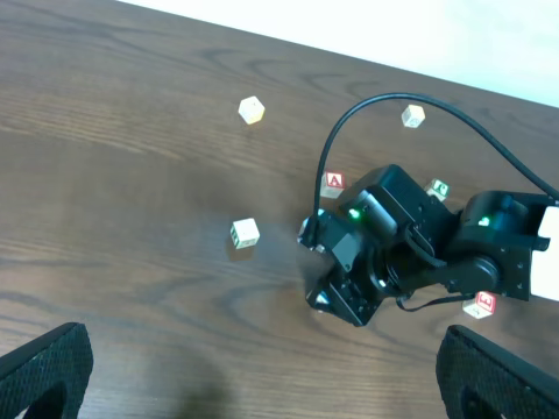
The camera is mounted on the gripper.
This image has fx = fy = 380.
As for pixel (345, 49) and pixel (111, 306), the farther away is pixel (345, 49).
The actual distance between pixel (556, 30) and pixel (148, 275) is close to 913 mm.
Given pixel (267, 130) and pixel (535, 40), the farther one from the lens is pixel (535, 40).
